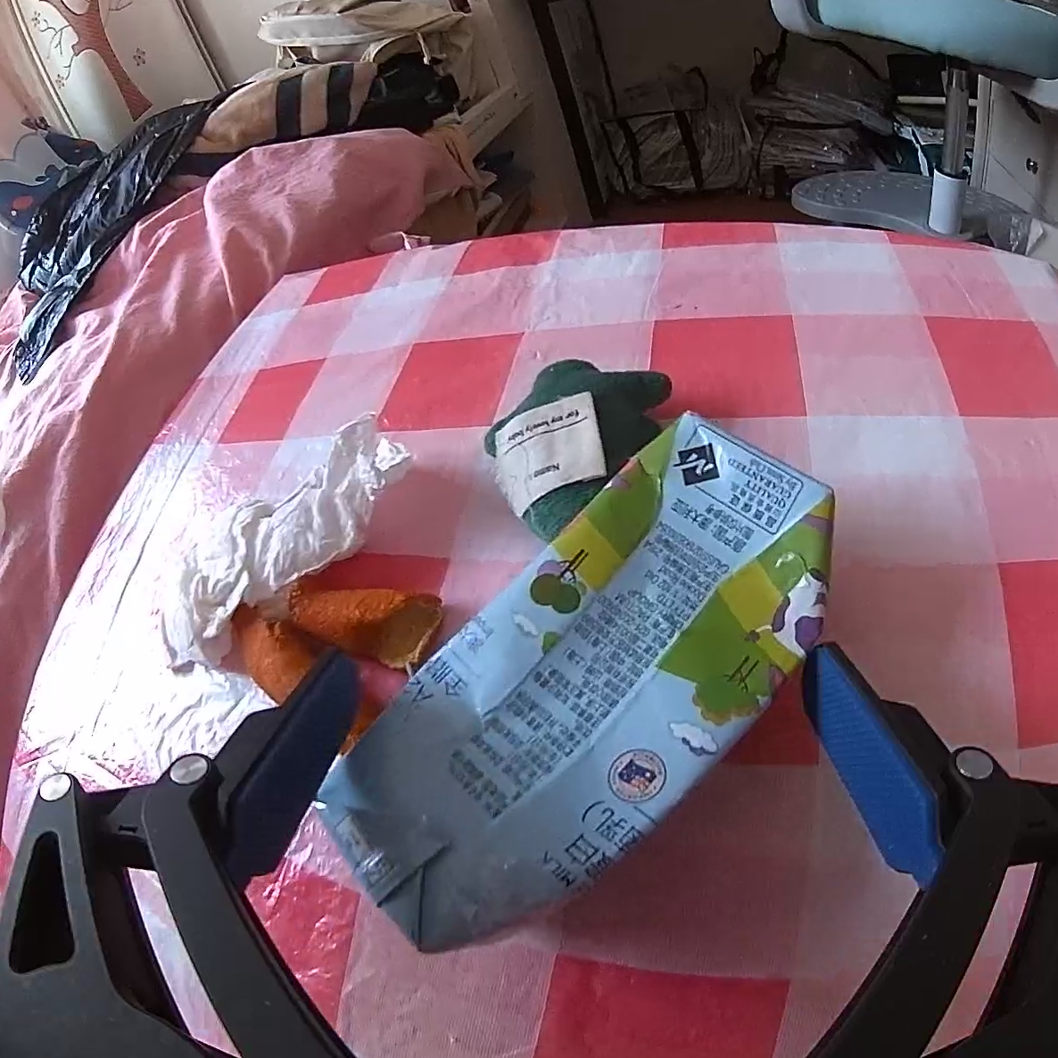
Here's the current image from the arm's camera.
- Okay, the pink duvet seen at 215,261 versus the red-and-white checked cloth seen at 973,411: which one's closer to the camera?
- The red-and-white checked cloth
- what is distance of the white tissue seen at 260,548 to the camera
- Approx. 0.160 metres
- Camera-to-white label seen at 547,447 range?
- Approx. 0.153 metres
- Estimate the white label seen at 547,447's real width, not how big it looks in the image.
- Approx. 0.032 metres
